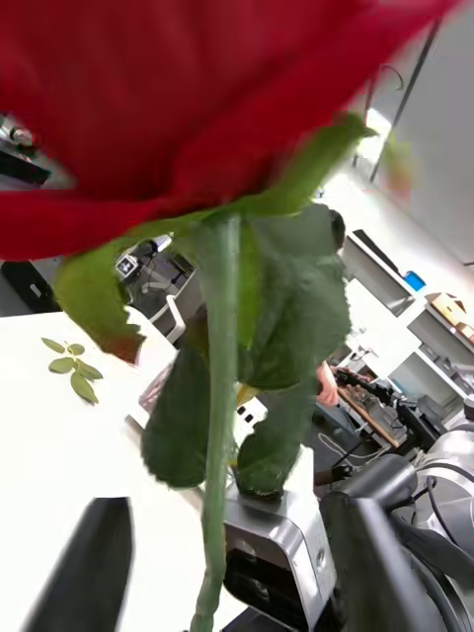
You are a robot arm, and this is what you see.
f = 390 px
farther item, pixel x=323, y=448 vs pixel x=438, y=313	pixel x=438, y=313
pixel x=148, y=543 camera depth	0.50 m
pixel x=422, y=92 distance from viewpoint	3.36 m
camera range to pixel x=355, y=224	5.47 m
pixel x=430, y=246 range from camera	5.20 m
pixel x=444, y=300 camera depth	5.09 m
